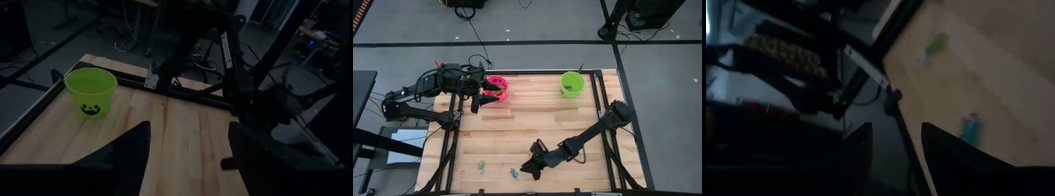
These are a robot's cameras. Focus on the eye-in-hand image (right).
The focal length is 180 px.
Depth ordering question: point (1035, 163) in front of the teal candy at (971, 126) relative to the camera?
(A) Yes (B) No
(A)
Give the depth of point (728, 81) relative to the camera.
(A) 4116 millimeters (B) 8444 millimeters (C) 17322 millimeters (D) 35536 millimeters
(A)
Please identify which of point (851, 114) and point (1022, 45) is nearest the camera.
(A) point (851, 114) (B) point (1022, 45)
(B)
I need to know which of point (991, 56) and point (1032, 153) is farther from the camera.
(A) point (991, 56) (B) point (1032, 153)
(A)
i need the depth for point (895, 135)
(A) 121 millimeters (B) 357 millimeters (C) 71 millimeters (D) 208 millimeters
(B)
